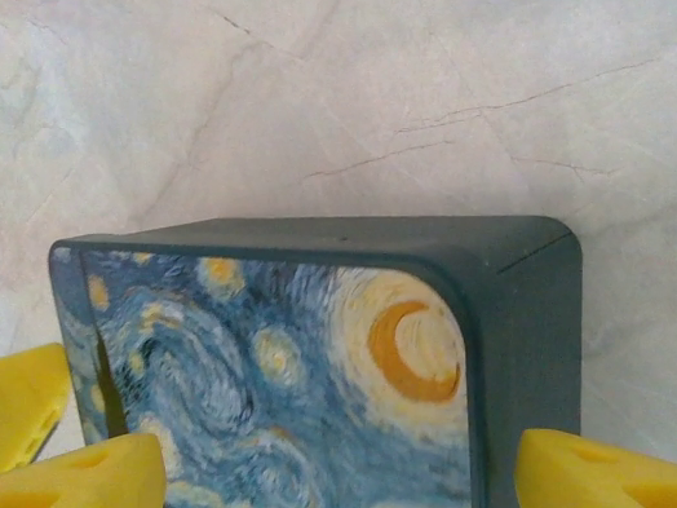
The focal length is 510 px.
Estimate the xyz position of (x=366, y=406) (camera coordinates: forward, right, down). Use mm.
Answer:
(104, 6, 31)

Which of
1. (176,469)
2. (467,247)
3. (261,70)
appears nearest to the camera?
(467,247)

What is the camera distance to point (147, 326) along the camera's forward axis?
15.3 centimetres

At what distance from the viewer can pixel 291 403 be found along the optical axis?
4.66 inches

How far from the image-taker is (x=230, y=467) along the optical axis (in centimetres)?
14.1

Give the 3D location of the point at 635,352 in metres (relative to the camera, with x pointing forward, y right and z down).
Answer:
(0.140, 0.082, 0.027)

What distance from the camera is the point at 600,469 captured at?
74mm

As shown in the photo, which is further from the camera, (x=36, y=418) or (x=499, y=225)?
(x=36, y=418)

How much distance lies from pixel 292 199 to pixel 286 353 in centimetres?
10.4

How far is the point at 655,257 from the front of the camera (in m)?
0.133

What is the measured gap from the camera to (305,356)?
0.112 metres

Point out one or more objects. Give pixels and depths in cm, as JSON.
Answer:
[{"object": "box", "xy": [526, 343], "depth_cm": 10.6}]

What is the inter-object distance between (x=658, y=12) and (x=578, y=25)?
1.8cm

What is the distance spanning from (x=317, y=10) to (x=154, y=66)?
0.348ft

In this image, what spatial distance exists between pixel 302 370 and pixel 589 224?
8.9 centimetres

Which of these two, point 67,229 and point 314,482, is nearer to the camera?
point 314,482

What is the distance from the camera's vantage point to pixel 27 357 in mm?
209

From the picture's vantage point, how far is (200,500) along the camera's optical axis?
0.155 m
